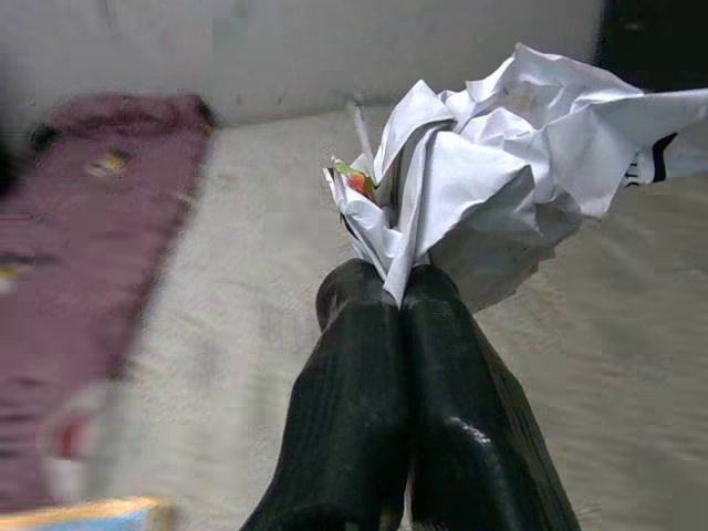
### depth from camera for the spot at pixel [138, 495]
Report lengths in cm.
I'd estimate 43.8 cm.

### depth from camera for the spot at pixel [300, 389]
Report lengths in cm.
I'd estimate 6.5 cm.

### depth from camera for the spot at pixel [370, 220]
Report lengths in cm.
I'd estimate 9.7 cm.

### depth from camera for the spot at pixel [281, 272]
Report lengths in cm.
I'd estimate 71.9 cm.

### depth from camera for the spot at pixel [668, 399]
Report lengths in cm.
I'd estimate 46.3 cm.

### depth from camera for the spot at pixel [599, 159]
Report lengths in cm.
I'd estimate 9.9 cm.

